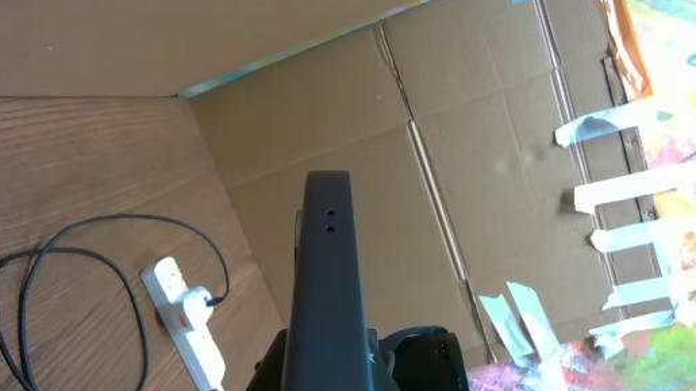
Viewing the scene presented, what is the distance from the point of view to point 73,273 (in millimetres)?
490

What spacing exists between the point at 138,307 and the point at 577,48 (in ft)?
2.948

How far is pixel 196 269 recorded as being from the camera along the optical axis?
0.755m

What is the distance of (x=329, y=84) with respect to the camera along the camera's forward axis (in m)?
0.920

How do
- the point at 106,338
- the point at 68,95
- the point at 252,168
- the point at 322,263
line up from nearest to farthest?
the point at 322,263, the point at 106,338, the point at 68,95, the point at 252,168

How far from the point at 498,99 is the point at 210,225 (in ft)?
2.073

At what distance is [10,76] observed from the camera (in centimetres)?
43.3

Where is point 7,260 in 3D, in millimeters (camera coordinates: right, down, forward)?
(-336, 64, 417)

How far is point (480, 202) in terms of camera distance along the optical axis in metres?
0.954

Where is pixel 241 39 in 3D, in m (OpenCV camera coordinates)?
(-0.159, -0.230, 0.644)

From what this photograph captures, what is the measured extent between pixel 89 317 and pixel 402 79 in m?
0.693

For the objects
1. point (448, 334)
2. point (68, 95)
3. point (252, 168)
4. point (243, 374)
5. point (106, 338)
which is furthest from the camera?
point (252, 168)

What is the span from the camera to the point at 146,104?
0.779 meters

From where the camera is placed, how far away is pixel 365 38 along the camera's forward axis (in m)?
0.892

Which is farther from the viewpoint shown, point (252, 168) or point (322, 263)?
point (252, 168)

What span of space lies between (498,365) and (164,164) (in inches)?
33.99

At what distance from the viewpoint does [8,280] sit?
16.19 inches

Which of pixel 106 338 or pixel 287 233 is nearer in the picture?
pixel 106 338

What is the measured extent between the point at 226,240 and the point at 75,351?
0.460m

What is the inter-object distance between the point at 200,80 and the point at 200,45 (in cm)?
23.6

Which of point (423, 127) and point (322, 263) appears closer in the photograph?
point (322, 263)

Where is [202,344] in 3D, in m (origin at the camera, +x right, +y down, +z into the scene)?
(-0.218, 0.221, 0.644)

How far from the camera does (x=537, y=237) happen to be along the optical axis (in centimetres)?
96.3
